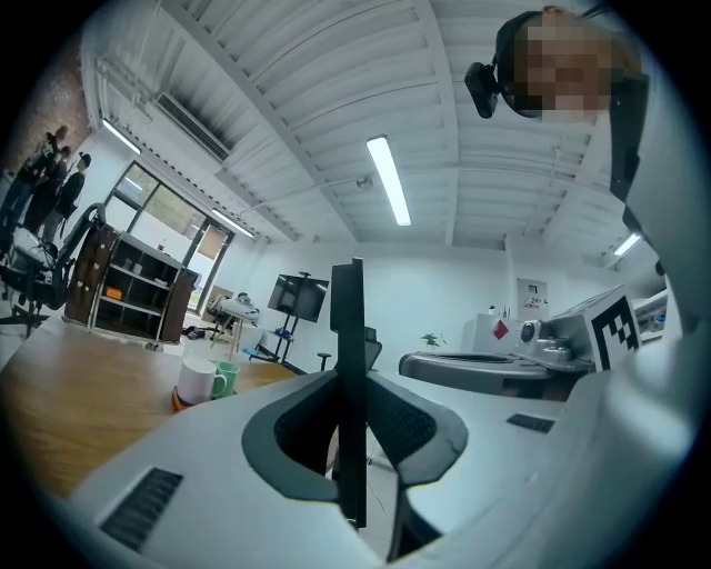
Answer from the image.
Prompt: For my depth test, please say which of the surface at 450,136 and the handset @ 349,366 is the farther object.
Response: the surface at 450,136

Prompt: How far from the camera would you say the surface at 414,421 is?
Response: 0.2 feet

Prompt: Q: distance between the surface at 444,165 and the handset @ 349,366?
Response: 8.4 feet

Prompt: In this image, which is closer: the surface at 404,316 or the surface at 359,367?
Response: the surface at 359,367

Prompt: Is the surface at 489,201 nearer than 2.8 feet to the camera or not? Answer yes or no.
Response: no

